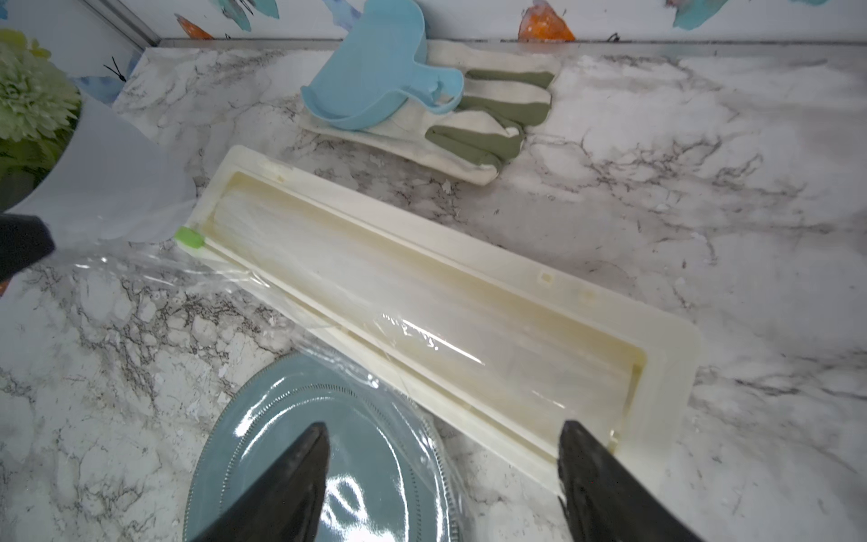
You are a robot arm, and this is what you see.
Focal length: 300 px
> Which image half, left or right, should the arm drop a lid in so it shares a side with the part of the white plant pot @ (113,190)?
Left.
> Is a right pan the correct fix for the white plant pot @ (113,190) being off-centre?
No.
